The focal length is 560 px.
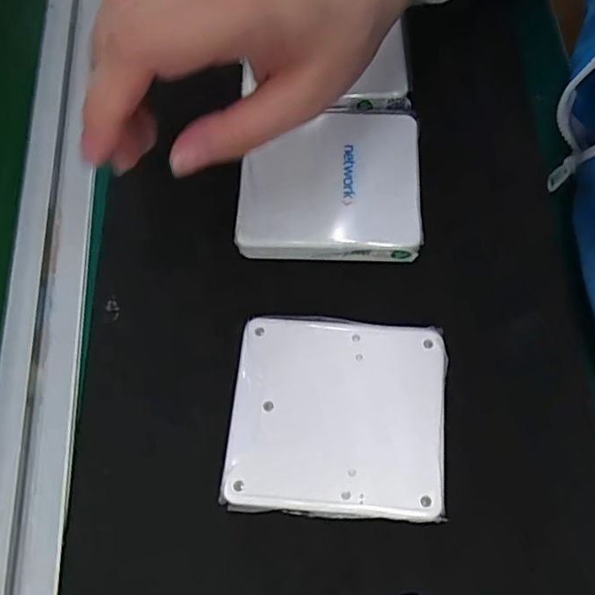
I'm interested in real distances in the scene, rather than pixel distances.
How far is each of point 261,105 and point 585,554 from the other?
9.31 inches

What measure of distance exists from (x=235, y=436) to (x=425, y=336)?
0.321 feet

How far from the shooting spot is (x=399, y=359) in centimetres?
26.0

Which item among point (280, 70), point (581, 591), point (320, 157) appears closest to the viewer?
point (280, 70)

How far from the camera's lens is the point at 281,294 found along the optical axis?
0.305 metres

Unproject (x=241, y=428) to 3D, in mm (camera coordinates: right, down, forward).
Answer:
(-25, 58, 257)

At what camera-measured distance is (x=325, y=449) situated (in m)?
0.251

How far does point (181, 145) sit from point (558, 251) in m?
0.208

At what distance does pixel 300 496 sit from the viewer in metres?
0.246

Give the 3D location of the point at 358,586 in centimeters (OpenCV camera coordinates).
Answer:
(2.7, 12.4, 24.8)

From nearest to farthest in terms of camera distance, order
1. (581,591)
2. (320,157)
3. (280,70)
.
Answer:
(280,70), (581,591), (320,157)

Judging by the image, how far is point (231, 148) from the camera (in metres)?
0.223

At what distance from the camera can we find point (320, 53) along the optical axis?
8.39 inches

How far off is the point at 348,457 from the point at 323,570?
5.2cm

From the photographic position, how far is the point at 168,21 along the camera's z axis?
0.630 ft

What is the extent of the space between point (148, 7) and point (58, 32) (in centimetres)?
24.9

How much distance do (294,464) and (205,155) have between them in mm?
137

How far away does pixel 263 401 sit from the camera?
0.259 m

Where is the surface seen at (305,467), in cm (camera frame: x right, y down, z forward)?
(0.4, 7.3, 24.9)

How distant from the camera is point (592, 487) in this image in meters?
0.251

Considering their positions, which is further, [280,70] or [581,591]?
[581,591]

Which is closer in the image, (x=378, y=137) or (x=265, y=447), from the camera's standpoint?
(x=265, y=447)

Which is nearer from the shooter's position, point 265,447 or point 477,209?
point 265,447
